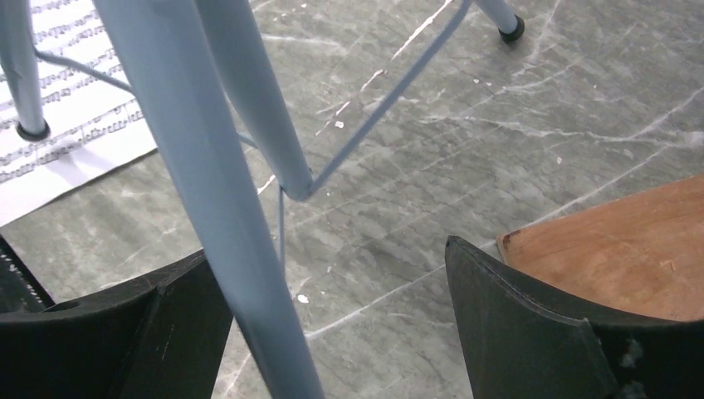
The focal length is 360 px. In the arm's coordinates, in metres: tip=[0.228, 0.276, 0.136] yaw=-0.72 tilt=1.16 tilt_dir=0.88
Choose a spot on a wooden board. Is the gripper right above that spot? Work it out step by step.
Wooden board: pixel (617, 253)
Going straight down, the gripper lands at: (365, 271)
Gap right in the image ≈ 0.179 m
Gap up in the image ≈ 0.010 m
Image right, in the arm's axes = (cos(yaw), sin(yaw)) = (cos(-0.72), sin(-0.72)) = (0.752, -0.659)
Image up, in the arm's axes = (-sin(yaw), cos(yaw)) = (0.659, 0.752)
Move = gap right × image right + gap up × image up = 0.179 × (0.752, -0.659) + 0.010 × (0.659, 0.752) = (0.141, -0.110) m
Target = tip + move = (0.228, 0.276) + (0.141, -0.110) = (0.369, 0.166) m
Length of the move = √(0.141² + (-0.110)²) = 0.179 m
Lined up (within 0.02 m)? 0.179 ≥ 0.02, so no
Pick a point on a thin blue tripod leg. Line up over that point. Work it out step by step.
Thin blue tripod leg: pixel (153, 27)
Going straight down, the gripper lands at: (365, 271)
Gap right in the image ≈ -0.020 m
Gap up in the image ≈ 0.020 m
Image right, in the arm's axes = (cos(yaw), sin(yaw)) = (cos(-0.72), sin(-0.72)) = (0.752, -0.659)
Image up, in the arm's axes = (-sin(yaw), cos(yaw)) = (0.659, 0.752)
Move = gap right × image right + gap up × image up = -0.020 × (0.752, -0.659) + 0.020 × (0.659, 0.752) = (-0.002, 0.028) m
Target = tip + move = (0.228, 0.276) + (-0.002, 0.028) = (0.226, 0.304) m
Length of the move = √((-0.002)² + 0.028²) = 0.028 m
Lined up before moving (within 0.02 m)? 0.028 ≥ 0.02, so no
